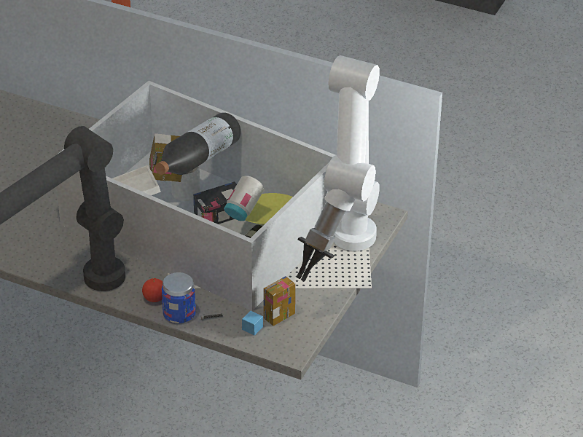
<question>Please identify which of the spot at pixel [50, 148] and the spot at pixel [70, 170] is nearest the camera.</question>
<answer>the spot at pixel [70, 170]</answer>
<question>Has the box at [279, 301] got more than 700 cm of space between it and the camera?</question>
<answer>no</answer>
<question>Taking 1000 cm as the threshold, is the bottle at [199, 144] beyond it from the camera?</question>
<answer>no</answer>
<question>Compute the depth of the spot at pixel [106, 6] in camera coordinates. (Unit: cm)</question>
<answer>about 484 cm</answer>
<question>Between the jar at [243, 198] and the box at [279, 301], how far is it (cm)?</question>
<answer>about 30 cm</answer>
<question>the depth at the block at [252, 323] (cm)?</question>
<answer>about 419 cm</answer>
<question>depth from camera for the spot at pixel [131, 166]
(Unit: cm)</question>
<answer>about 471 cm</answer>
